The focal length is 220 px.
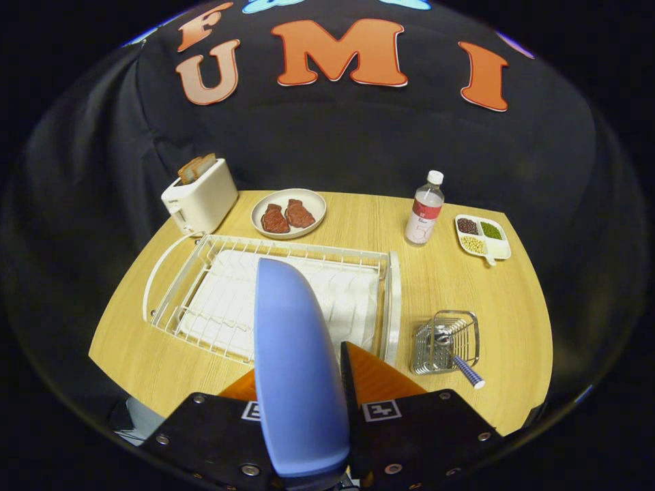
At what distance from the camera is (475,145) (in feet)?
1.58

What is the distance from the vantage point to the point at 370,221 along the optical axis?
561 millimetres

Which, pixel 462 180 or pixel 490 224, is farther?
pixel 462 180

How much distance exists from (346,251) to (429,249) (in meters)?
0.22

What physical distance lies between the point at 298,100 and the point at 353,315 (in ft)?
2.11

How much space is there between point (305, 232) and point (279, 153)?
0.37 metres

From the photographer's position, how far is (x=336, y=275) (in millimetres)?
432

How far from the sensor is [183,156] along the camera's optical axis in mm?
739

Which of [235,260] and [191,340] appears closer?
[191,340]

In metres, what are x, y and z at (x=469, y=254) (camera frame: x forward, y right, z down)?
(0.465, 0.345, 0.020)

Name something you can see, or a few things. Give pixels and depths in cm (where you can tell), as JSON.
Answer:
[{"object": "dish rack", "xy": [217, 272], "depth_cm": 44.9}, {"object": "blue plate", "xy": [293, 354]}, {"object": "basket", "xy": [447, 341], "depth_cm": 30.5}, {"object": "desk", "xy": [471, 286], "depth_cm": 39.9}]

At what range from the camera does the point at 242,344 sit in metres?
0.33

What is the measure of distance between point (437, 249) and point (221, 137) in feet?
2.62

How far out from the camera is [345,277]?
1.404 feet

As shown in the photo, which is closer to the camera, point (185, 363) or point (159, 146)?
point (185, 363)

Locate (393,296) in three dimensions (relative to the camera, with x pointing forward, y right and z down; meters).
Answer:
(0.258, 0.081, 0.071)

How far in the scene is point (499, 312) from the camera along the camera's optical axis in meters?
0.34

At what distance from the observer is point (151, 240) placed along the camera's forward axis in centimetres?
55.3
